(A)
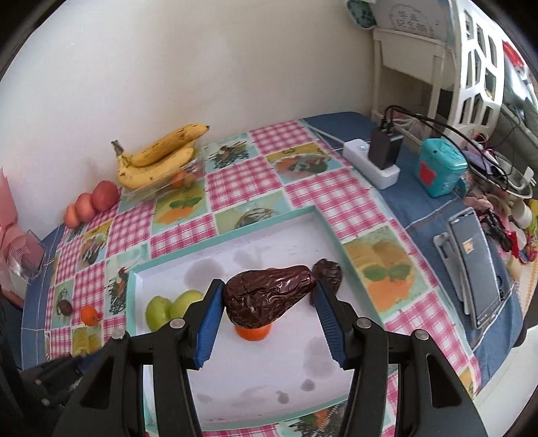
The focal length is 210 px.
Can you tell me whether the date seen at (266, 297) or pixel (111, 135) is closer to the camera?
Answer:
The date seen at (266, 297)
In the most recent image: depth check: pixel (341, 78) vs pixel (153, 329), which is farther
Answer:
Pixel (341, 78)
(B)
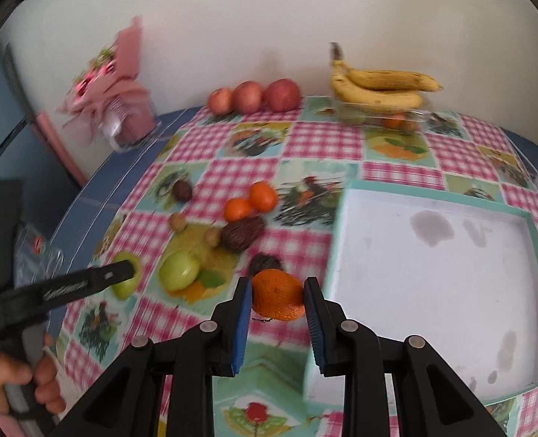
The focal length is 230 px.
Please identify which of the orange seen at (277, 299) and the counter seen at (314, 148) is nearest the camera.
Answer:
The orange
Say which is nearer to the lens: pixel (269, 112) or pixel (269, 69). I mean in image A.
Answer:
Pixel (269, 69)
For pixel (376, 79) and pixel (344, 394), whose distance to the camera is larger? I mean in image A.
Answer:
Pixel (376, 79)
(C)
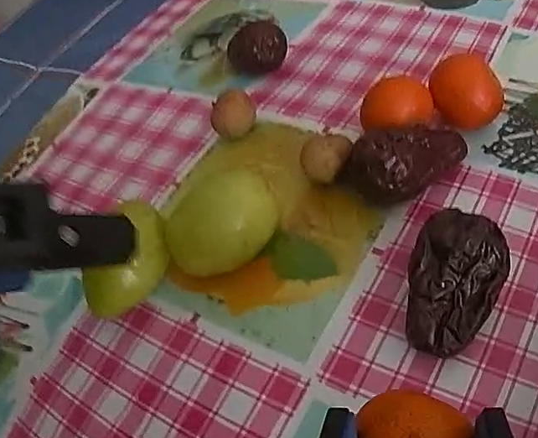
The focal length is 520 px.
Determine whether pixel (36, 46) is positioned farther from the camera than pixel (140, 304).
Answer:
Yes
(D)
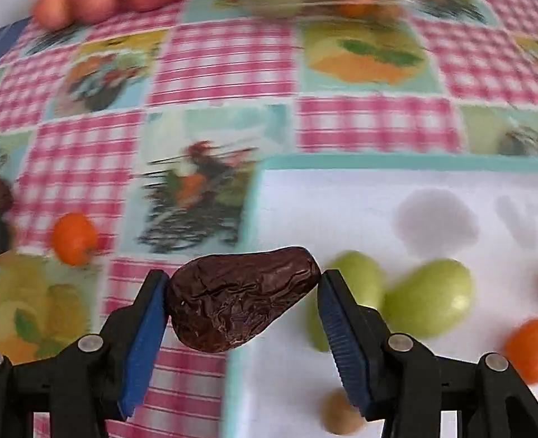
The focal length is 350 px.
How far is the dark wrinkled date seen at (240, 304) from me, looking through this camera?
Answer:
10.5 cm
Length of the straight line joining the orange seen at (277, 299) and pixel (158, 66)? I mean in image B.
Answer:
71.7 cm
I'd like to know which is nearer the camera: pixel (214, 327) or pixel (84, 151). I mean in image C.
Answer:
Pixel (214, 327)
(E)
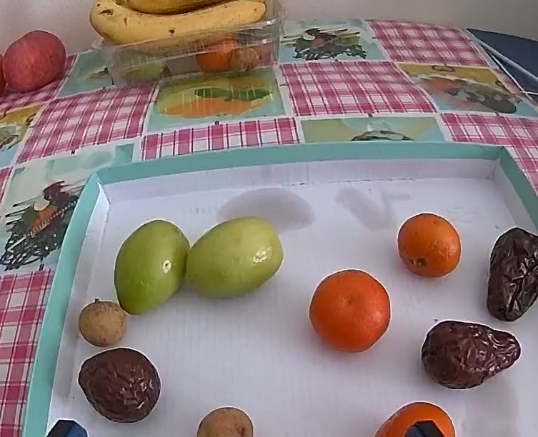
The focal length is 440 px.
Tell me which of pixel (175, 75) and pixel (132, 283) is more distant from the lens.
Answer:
Pixel (175, 75)
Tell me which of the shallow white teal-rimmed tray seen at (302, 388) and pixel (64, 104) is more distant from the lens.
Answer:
Pixel (64, 104)
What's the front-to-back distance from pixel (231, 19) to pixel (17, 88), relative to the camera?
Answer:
6.3 cm
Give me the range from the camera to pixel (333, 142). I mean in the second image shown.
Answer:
33.8 cm
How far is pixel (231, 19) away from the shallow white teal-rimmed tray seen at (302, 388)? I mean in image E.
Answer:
33.8 cm
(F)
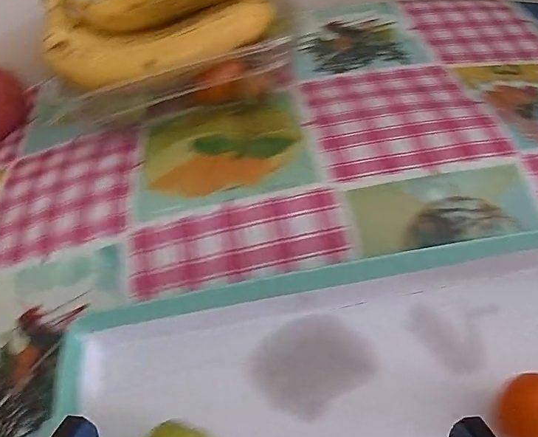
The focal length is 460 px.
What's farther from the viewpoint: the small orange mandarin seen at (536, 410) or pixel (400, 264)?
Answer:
Pixel (400, 264)
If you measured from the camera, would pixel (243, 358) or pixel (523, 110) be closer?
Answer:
Pixel (243, 358)
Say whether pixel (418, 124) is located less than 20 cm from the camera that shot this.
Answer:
No
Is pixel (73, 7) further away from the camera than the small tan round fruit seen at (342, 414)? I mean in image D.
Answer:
Yes
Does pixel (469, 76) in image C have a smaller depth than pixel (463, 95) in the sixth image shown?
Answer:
Yes
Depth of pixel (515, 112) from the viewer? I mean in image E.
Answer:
35.8 cm
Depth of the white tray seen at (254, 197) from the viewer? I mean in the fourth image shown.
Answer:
18.9 cm
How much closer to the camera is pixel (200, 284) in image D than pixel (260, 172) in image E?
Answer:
19.2 cm
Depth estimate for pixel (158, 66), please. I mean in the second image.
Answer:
50.4 cm
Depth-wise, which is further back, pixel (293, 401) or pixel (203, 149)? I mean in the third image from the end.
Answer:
Pixel (203, 149)
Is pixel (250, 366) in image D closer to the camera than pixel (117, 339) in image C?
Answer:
Yes
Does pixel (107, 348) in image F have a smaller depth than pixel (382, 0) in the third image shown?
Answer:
Yes
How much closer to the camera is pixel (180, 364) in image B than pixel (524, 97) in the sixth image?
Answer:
24.6 cm
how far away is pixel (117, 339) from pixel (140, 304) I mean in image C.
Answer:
2.0 cm
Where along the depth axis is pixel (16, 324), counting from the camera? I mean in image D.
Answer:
19.9 cm
